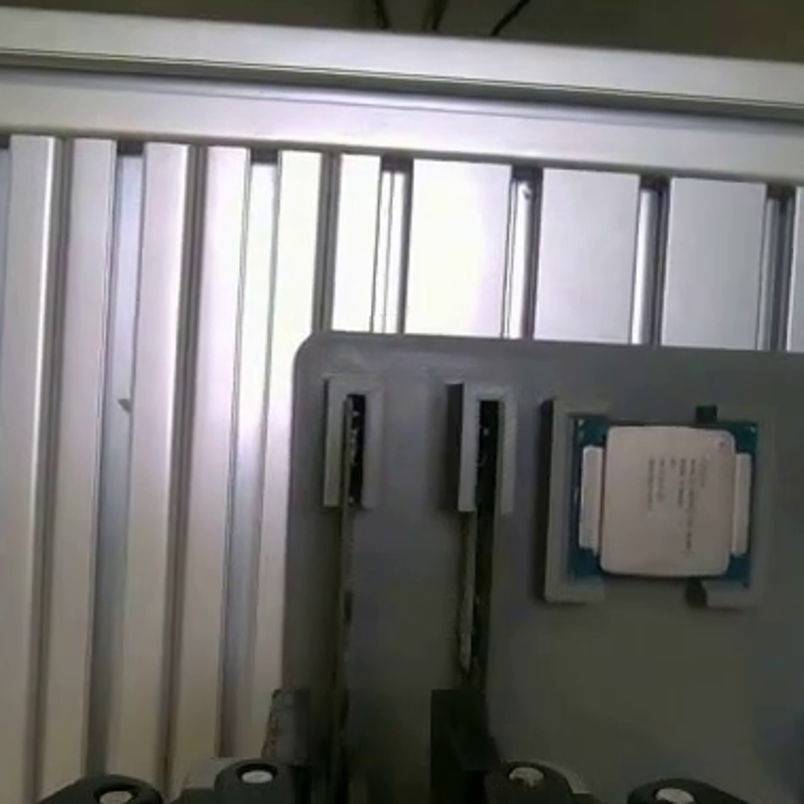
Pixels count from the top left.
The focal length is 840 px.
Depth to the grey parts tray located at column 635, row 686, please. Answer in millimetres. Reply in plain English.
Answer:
The camera sees the grey parts tray located at column 635, row 686 at a depth of 248 millimetres.
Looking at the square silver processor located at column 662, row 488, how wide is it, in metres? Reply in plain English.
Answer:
To fit around the square silver processor located at column 662, row 488, the fingers should spread 0.049 metres.
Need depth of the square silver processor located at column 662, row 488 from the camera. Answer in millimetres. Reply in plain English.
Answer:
The range from the camera to the square silver processor located at column 662, row 488 is 234 millimetres.
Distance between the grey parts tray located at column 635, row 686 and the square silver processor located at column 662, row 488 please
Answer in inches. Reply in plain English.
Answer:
The 3D distance between the grey parts tray located at column 635, row 686 and the square silver processor located at column 662, row 488 comes to 2.4 inches.
